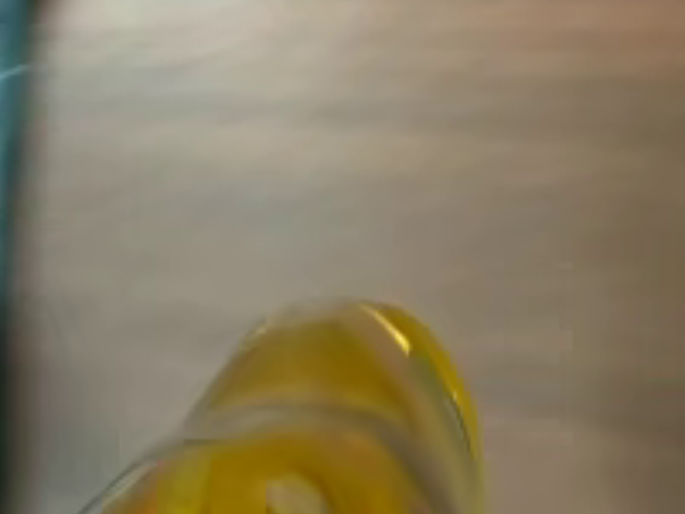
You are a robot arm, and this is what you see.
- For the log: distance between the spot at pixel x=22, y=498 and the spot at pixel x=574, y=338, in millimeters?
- Around 177 millimeters
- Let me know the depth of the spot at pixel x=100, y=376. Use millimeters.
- Around 316 millimeters
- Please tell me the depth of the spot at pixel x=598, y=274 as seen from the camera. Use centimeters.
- Around 25.3 centimeters
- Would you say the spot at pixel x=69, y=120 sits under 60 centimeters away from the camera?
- Yes
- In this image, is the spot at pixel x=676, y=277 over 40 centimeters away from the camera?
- No
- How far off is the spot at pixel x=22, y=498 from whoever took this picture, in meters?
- Around 0.333 meters
